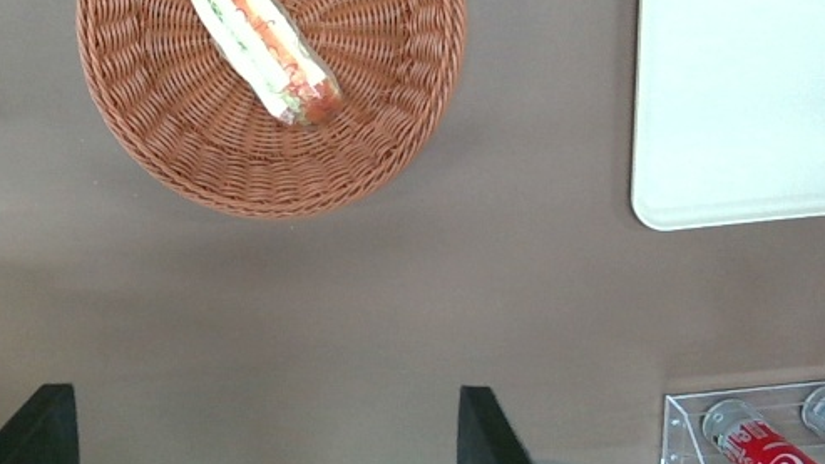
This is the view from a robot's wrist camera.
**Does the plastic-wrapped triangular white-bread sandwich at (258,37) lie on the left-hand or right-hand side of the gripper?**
left

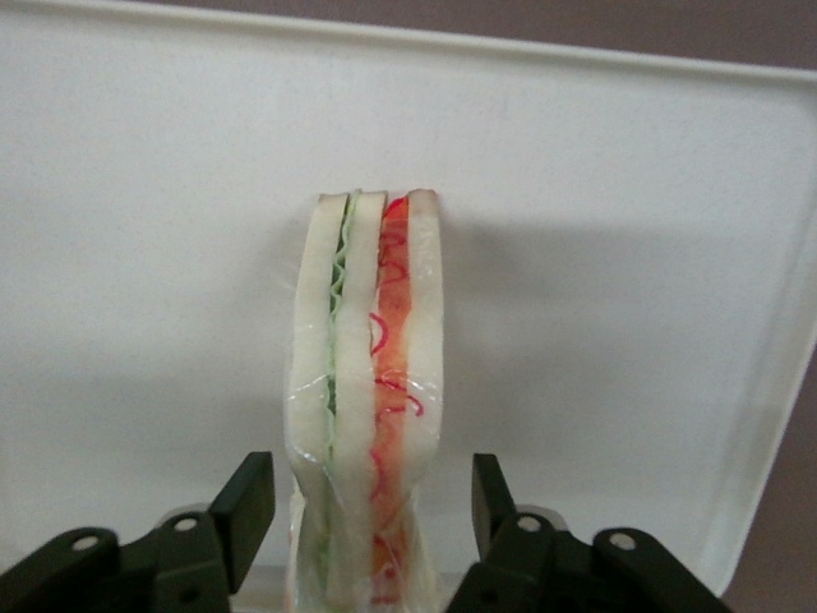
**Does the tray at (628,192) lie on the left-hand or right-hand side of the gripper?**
right

